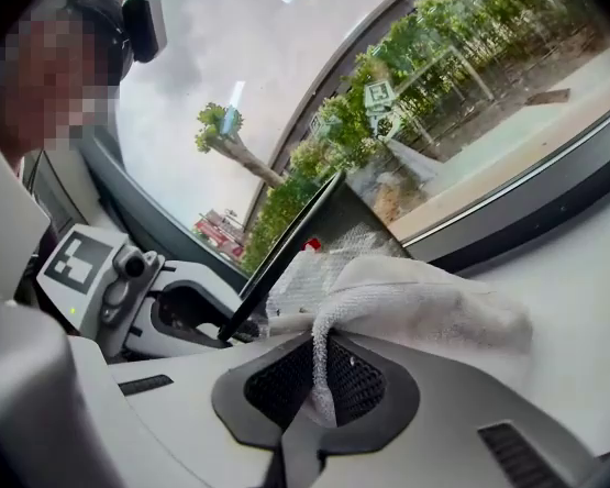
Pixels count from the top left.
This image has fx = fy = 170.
Prompt: how far is the spot at pixel (298, 374) from the spot at pixel (192, 267) in real life
Give it in metres.
Response: ~0.129 m

Prompt: please estimate depth for the spot at pixel (225, 275)
Give it in metres.
Response: 0.667 m from the camera.

Prompt: What's the camera depth reading for the spot at pixel (192, 267) in metres?
Response: Its depth is about 0.141 m.

Prompt: How far into the scene is the spot at pixel (239, 307), counting from the camera in metres?
Response: 0.117 m, roughly.

Prompt: What's the depth of the spot at pixel (168, 245) in this frame in metres?
Response: Looks like 0.595 m.

Prompt: What's the camera's distance to the spot at pixel (412, 374) in metres?
Response: I'd estimate 0.048 m.

Prompt: Depth of the spot at pixel (298, 374) from the viewer in metres?
Response: Its depth is about 0.080 m.

